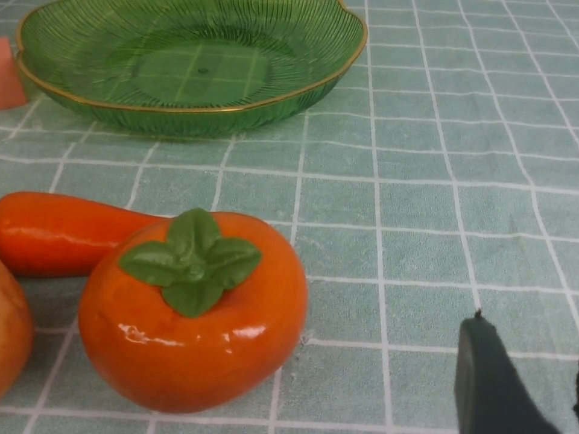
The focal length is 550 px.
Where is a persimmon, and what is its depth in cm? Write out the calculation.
Pixel: (192, 305)
Opposite edges: (92, 364), (297, 257)
Size in pixels = √((297 - 92)² + (364 - 257)²) = 231 px
Real size ≈ 8.8 cm
Depth = focal length × real size / size in pixels = 550 × 8.8 / 231 = 21.0 cm
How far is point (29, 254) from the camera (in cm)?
25.6
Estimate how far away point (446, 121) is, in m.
0.399
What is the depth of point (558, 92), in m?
0.436
